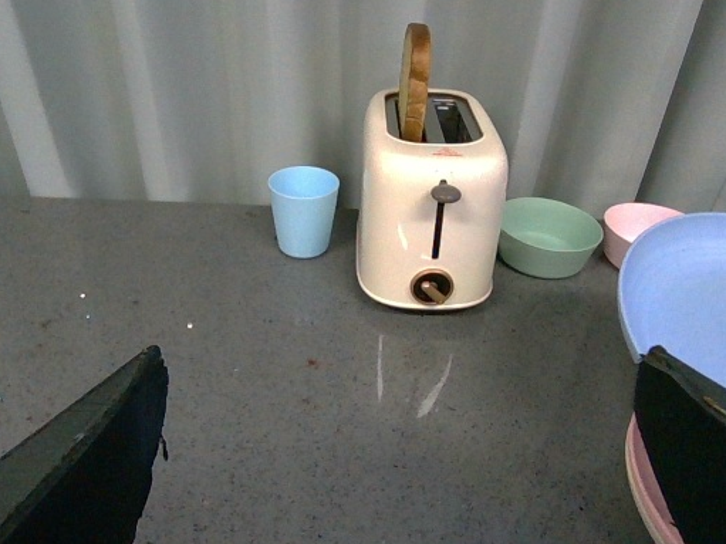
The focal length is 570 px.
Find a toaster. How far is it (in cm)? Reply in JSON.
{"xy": [431, 193], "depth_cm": 47.9}
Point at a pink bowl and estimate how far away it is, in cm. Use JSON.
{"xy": [627, 219], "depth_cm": 70.3}
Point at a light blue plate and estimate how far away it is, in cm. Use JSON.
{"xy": [709, 281], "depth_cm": 37.6}
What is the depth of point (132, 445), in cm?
8.5
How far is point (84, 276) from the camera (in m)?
0.603
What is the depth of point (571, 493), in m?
0.402
